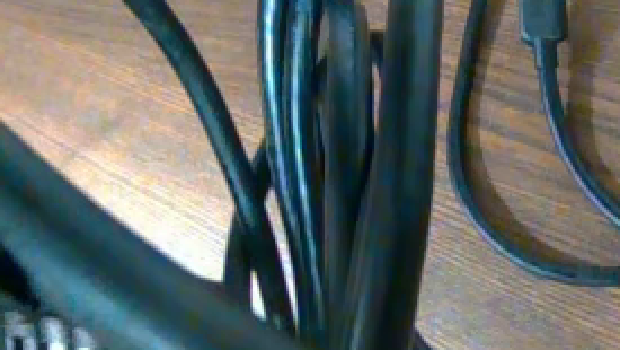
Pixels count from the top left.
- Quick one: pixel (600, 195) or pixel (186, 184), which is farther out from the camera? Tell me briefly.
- Of pixel (186, 184) and pixel (600, 195), the more distant from the viewpoint is pixel (186, 184).
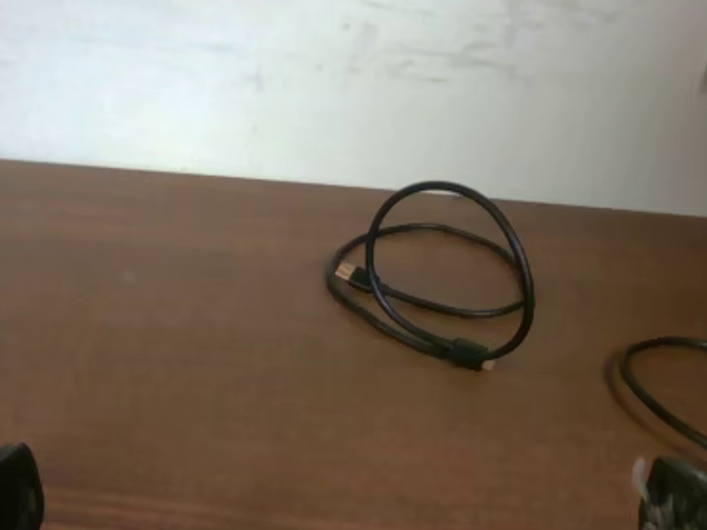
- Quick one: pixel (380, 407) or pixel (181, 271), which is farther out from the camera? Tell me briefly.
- Of pixel (181, 271) and pixel (380, 407), the more distant from the viewpoint is pixel (181, 271).
